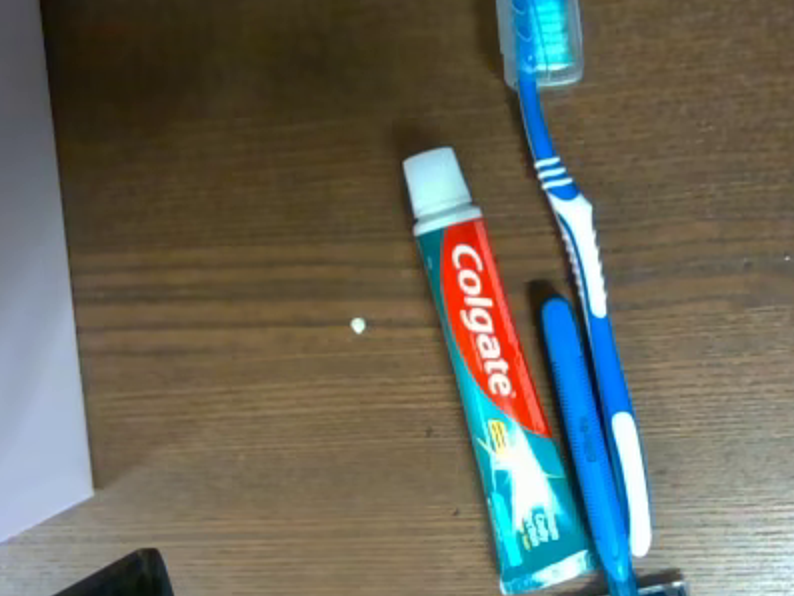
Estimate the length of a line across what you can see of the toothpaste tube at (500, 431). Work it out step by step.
Physical size ≈ 14.2 cm
Opposite edges: (411, 159), (551, 584)
Apparent size = sqrt((551 - 411)^2 + (584 - 159)^2) = 447 px
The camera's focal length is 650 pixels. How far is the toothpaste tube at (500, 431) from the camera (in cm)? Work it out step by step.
Depth = focal length * physical size / apparent size = 650 * 14.2 / 447 = 20.6 cm
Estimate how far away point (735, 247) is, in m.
0.21
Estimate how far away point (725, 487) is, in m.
0.22
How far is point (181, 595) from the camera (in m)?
0.09
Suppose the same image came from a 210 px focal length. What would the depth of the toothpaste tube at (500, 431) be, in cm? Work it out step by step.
Depth = focal length * physical size / apparent size = 210 * 14.2 / 447 = 6.7 cm
